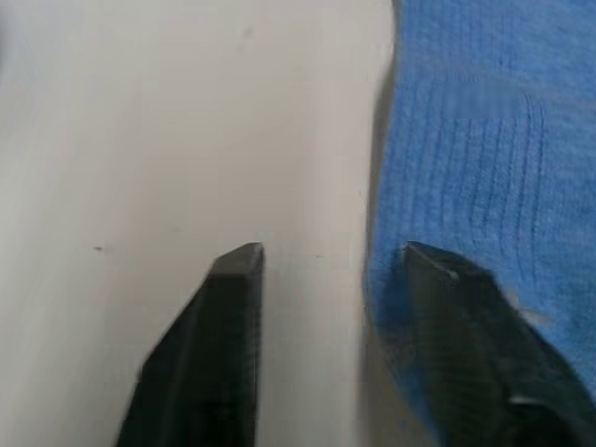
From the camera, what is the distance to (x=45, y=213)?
107 mm

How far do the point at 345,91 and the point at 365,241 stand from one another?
45 mm

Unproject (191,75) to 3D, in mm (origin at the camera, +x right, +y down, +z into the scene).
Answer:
(-30, -41, 129)

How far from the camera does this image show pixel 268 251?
106 millimetres

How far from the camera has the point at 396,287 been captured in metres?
0.104

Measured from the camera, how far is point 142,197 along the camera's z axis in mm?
111

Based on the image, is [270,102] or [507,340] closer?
[507,340]

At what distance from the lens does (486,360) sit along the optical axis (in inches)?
2.42

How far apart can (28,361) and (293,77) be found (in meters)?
0.095

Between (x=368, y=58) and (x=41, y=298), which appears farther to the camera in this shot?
(x=368, y=58)

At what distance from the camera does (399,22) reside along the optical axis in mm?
143

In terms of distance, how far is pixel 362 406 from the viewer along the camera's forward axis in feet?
0.309

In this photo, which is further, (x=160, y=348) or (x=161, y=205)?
(x=161, y=205)

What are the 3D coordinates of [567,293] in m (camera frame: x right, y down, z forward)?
(0.058, 0.015, 0.102)

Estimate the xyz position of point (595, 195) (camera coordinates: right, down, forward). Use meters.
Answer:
(0.071, -0.007, 0.111)

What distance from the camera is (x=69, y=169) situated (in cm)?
11.3

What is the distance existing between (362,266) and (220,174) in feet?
0.135

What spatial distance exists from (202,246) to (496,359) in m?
0.067

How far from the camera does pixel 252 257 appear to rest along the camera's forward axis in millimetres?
91

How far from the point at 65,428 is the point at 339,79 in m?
0.106

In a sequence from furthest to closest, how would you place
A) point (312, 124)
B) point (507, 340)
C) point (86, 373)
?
1. point (312, 124)
2. point (86, 373)
3. point (507, 340)

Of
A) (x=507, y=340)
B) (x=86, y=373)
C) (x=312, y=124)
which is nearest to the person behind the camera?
(x=507, y=340)
